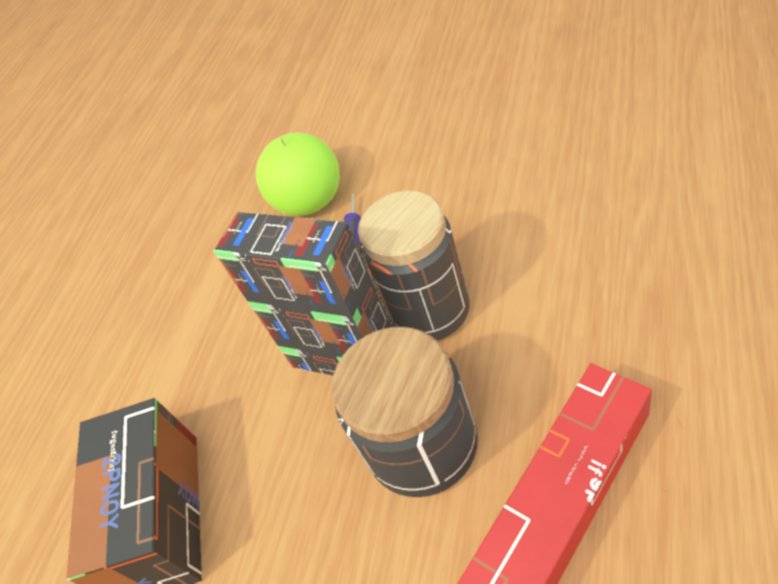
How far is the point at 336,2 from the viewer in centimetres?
97.2

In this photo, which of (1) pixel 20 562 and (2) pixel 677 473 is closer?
(2) pixel 677 473

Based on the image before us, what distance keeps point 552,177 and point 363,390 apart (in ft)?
1.08

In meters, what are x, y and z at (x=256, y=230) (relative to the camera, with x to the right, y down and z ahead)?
(-0.093, -0.043, 0.487)

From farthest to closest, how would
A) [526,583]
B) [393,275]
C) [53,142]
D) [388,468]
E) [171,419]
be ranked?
1. [53,142]
2. [171,419]
3. [393,275]
4. [388,468]
5. [526,583]

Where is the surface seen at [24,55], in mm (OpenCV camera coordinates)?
(-584, -378, 1111)

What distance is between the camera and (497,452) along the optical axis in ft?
1.69

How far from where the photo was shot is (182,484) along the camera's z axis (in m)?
0.53

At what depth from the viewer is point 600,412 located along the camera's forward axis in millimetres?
474

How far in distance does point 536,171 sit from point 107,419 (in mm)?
445

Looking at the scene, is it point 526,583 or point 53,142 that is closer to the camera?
point 526,583

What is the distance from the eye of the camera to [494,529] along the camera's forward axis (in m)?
0.44

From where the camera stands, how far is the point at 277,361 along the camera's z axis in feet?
2.03

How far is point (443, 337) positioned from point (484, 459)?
0.11 meters

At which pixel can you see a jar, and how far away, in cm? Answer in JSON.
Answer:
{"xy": [414, 263], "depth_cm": 51.0}

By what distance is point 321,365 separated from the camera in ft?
1.91

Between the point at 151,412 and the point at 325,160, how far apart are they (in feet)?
0.96

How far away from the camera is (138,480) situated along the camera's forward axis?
0.49 meters
